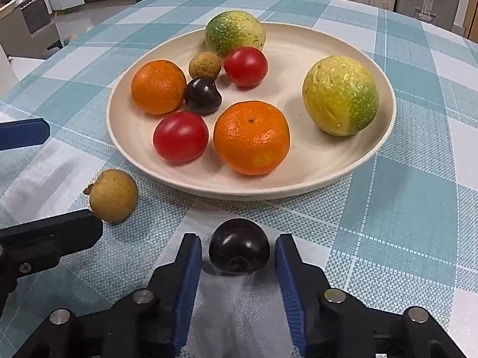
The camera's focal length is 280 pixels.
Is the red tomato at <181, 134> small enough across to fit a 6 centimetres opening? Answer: Yes.
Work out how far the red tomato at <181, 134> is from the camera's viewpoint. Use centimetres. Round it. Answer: 16 centimetres.
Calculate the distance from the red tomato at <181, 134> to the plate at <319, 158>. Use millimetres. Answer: 88 millimetres.
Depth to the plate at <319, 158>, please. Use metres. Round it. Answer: 0.18 metres.
